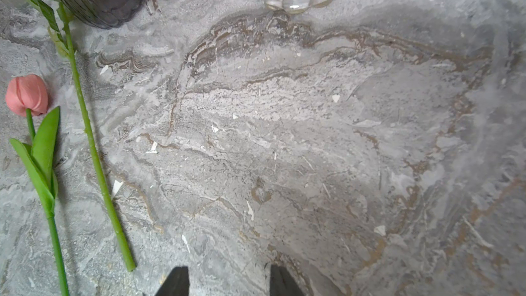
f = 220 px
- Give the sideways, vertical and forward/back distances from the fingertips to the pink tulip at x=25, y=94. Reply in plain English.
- 8.8 inches left, 1.2 inches up and 6.9 inches forward to get there.
